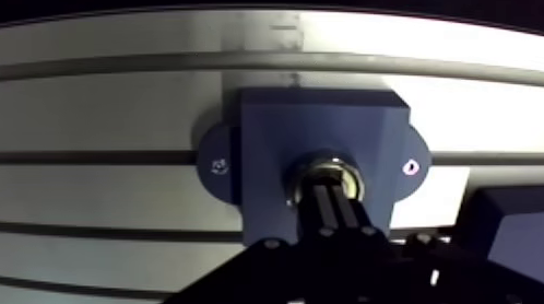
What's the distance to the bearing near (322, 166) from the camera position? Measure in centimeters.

Approximately 18.0cm.

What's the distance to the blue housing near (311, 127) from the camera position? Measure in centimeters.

Approximately 18.1cm.

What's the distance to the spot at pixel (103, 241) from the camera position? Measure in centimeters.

Approximately 23.2cm.

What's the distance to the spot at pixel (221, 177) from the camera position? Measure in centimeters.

Approximately 20.4cm.

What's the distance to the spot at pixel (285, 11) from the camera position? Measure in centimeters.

Approximately 18.0cm.

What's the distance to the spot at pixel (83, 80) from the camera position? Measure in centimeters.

Approximately 18.9cm.

